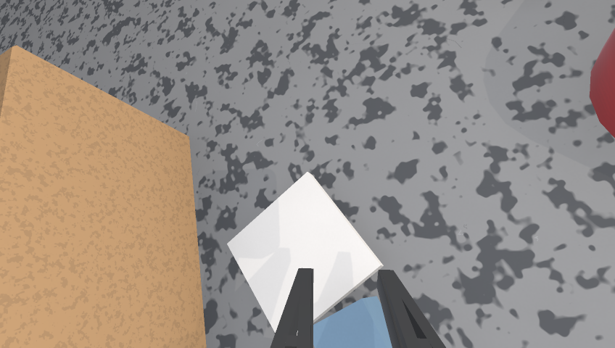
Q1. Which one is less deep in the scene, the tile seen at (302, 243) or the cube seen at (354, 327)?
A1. The cube

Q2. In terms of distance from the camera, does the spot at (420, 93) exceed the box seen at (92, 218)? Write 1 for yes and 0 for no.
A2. 1

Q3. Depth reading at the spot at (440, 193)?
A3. 13.7 cm

